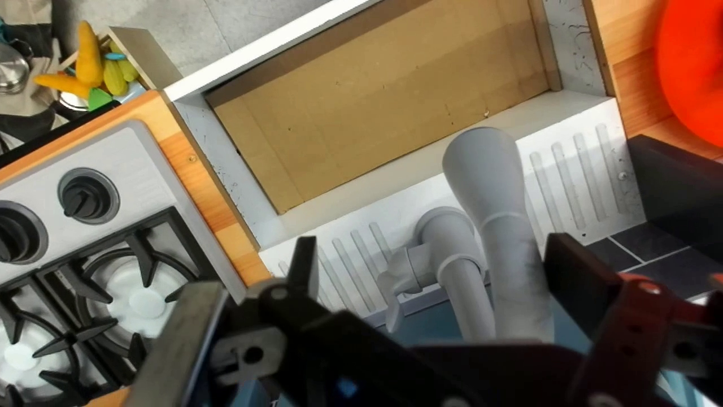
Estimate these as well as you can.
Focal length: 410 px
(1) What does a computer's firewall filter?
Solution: Network traffic
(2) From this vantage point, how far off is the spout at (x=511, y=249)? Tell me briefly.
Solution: Close to 16cm.
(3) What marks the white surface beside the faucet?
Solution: It has rows of short parallel grooves or ridges.
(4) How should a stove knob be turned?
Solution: Grip it gently on both sides and rotate it without pulling.
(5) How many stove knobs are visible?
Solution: Two stove knobs are visible.
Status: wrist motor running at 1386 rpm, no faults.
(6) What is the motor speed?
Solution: 1386 rpm
